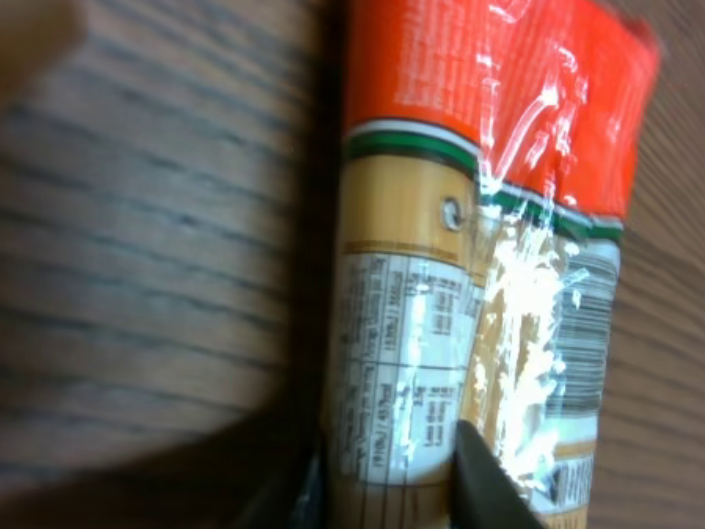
### Give the depth of the spot at <113, 280> relative to the camera. Round it.
0.09 m

### The spot at <611, 418> is how far from the spot at <355, 286>? Round it.
0.13 m

### Is the separation between the spot at <335, 415> and the camera under 0.04 m?
no

### How much distance separates the camera from the spot at <321, 266>? Round it.
0.11 m

### Depth of the spot at <341, 498> from the viewer? Round it.
0.08 m

